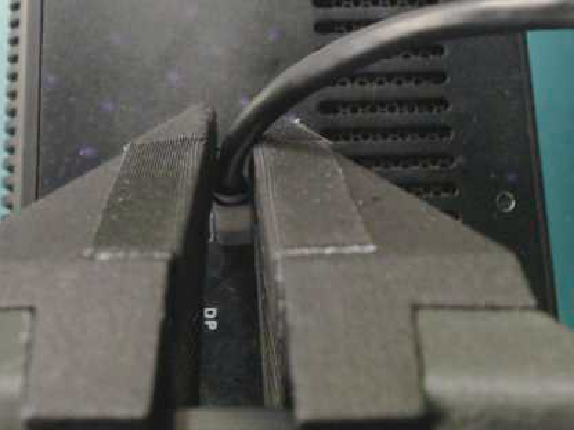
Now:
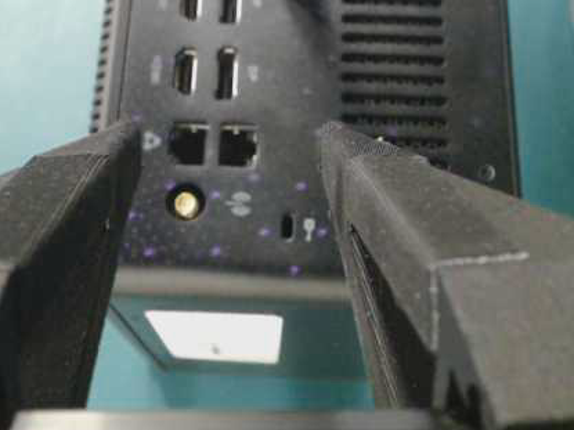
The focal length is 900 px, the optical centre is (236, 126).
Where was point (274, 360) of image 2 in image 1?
out of view
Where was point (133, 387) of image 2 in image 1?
out of view
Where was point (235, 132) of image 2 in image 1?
out of view
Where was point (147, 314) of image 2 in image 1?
out of view
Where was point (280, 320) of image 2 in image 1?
out of view
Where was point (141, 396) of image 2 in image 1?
out of view
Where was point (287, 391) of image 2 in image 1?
out of view
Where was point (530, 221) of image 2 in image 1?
on the gripper
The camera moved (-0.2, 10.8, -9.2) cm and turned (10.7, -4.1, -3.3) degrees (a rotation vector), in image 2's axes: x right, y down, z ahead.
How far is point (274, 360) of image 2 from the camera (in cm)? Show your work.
In image 1: out of view, so can't triangulate
Depth by eye ≈ 35.4 cm
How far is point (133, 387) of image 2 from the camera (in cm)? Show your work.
In image 1: out of view, so can't triangulate
Depth by eye ≈ 41.5 cm
